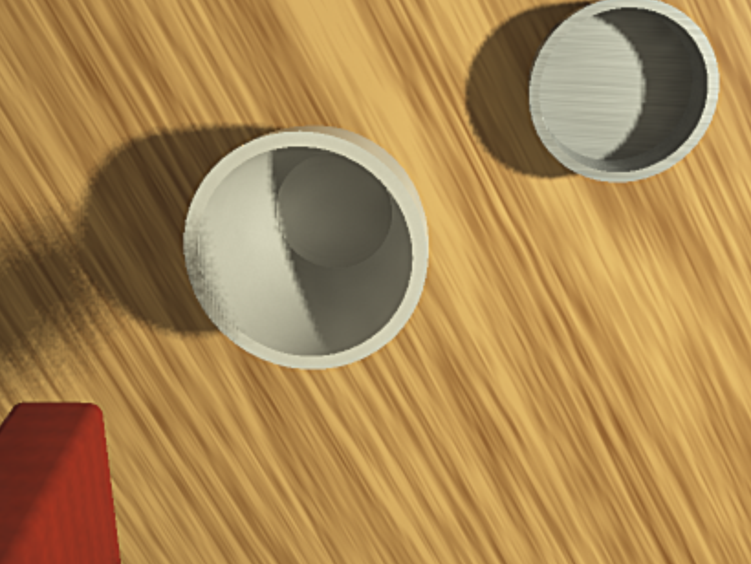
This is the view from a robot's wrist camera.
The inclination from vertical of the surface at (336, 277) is 24°.
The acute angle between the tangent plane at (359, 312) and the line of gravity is 10°.
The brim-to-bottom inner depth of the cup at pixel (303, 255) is 52 millimeters.
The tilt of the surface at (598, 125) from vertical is 90°.
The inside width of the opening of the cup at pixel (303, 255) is 61 millimeters.
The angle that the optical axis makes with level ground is 71°.
